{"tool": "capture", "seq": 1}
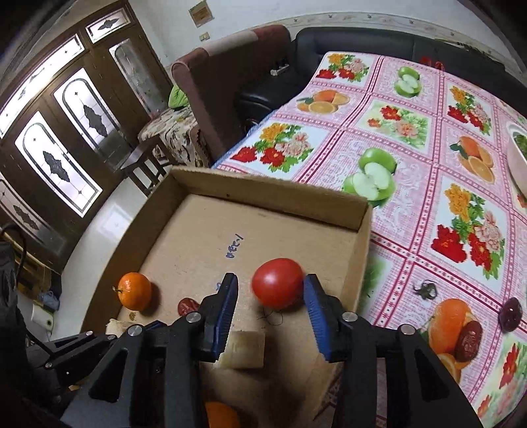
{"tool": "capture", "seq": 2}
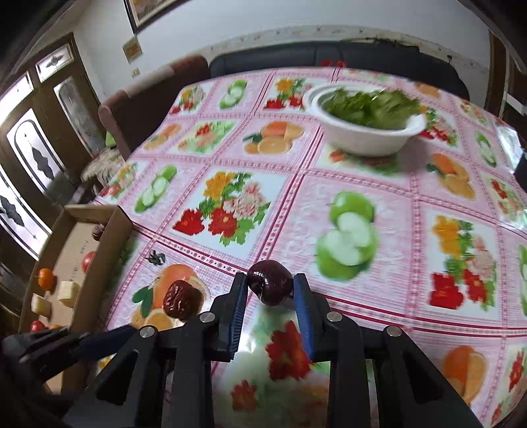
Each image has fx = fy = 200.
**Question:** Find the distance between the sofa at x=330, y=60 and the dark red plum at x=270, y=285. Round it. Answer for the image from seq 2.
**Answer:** It's about 129 cm.

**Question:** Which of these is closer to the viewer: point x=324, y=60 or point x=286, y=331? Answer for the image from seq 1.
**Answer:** Point x=286, y=331, I think.

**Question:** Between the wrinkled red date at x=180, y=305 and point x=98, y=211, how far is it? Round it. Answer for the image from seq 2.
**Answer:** My estimate is 19 cm.

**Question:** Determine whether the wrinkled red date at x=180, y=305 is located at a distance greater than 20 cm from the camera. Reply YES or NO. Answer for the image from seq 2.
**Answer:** NO

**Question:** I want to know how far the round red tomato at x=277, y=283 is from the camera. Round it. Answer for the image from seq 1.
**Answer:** Its depth is about 12 cm.

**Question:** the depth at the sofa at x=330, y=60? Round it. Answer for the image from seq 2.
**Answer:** It's about 84 cm away.

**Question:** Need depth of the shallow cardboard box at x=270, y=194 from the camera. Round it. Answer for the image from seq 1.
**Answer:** About 16 cm.

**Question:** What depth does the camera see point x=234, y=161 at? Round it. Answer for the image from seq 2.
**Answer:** Estimated at 24 cm.

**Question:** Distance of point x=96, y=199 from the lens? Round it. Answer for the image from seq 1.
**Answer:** Roughly 204 cm.

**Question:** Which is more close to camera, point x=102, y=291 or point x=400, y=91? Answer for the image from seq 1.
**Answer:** Going with point x=102, y=291.

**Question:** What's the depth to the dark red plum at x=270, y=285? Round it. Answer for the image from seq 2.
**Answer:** I'd estimate 11 cm.

